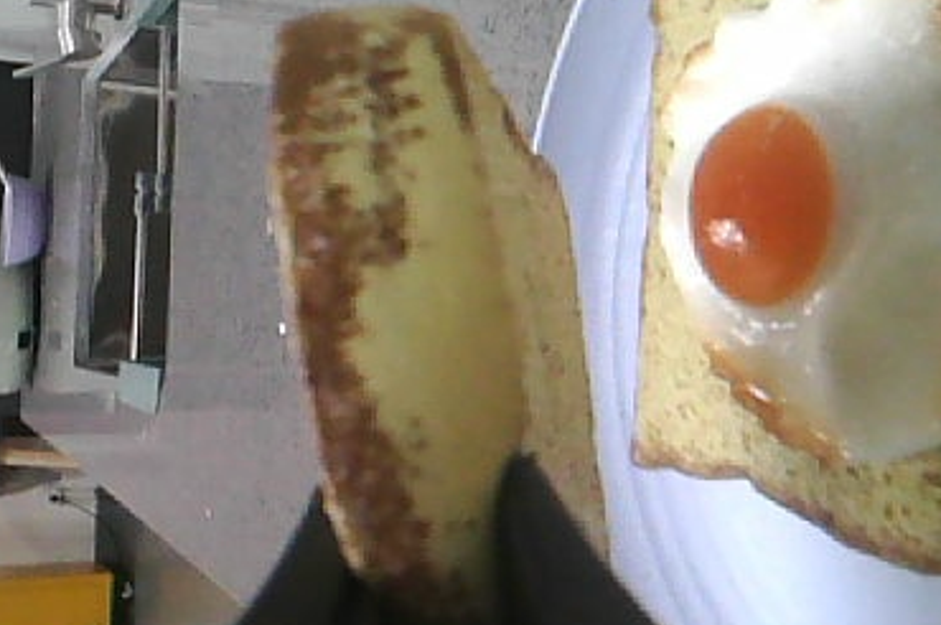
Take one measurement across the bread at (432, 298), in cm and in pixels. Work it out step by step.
Physical size ≈ 5.3 cm
Opposite edges: (384, 8), (485, 612)
Size in the image = √((485 - 384)² + (612 - 8)²) = 612 px
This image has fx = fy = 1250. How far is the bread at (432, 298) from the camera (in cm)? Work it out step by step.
Distance = focal length · physical size / size in the image = 1250 · 5.3 / 612 = 10.8 cm
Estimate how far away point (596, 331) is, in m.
0.32
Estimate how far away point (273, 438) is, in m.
0.67
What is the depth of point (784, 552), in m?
0.27
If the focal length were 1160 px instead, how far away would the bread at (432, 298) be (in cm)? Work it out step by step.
Distance = focal length · physical size / size in the image = 1160 · 5.3 / 612 = 10.0 cm
